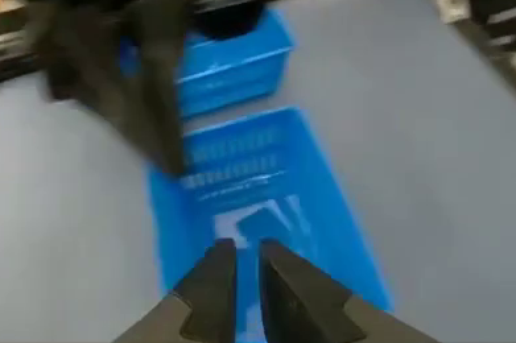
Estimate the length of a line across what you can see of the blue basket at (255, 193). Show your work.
True size ~ 11.8 cm
Opposite edges: (160, 262), (345, 204)
Size in the image = sqrt((345 - 160)**2 + (262 - 204)**2) = 194 px
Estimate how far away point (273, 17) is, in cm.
37.2
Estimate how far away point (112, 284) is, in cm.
31.5
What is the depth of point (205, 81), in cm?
34.7
